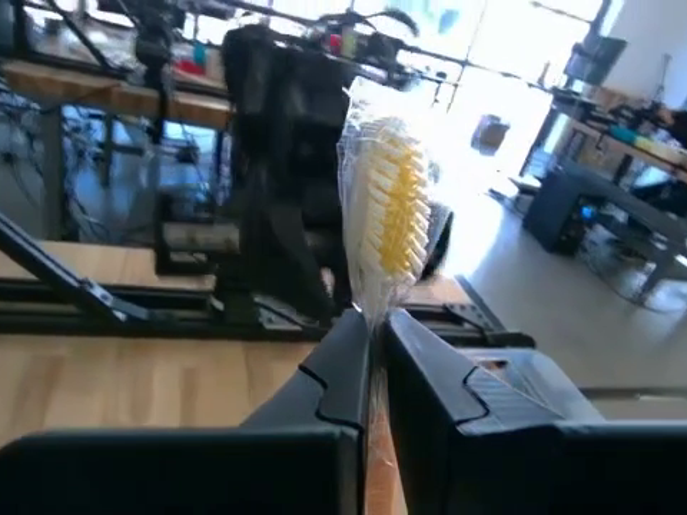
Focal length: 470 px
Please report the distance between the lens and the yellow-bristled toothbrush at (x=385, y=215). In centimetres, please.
roughly 10.2cm

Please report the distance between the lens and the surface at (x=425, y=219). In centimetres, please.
roughly 10.2cm

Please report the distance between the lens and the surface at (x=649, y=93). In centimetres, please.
roughly 386.2cm

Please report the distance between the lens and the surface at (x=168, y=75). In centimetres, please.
roughly 137.9cm

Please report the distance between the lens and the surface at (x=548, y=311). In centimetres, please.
roughly 268.3cm

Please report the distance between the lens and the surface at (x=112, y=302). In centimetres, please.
roughly 50.6cm

